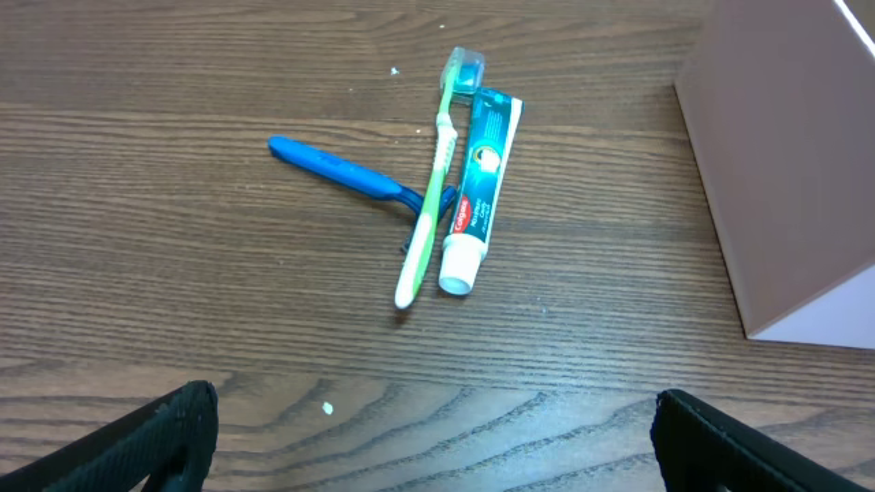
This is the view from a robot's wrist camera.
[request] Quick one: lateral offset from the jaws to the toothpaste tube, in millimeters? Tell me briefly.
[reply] Estimate: 19 mm right.
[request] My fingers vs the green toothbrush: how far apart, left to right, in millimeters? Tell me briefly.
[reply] From here, 4 mm left.
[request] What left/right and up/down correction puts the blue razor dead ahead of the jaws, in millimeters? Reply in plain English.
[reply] Needs 51 mm left and 5 mm up to point at the blue razor.
